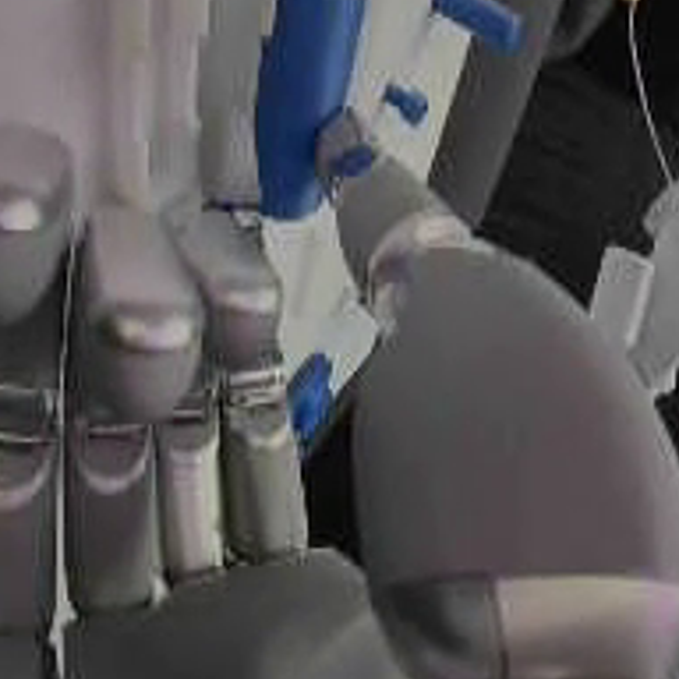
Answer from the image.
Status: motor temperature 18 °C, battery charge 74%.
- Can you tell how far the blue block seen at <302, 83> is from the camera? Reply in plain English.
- Approximately 11.3 cm.
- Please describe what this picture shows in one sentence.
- A grey robotic hand with curled, jointed fingers and a large thumb is seen close up beside a white item with blue parts, against a partly dark background.
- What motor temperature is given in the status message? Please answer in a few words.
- 18 °C
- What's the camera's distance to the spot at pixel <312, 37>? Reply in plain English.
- The camera is 10.6 cm from the spot at pixel <312, 37>.
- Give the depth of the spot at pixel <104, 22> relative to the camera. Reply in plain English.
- Maybe 8.5 cm.
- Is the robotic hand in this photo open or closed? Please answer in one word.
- Closed
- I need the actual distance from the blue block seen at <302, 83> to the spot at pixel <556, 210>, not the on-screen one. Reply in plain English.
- That's roughly 162.7 cm.
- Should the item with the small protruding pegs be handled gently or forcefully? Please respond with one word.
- Gently
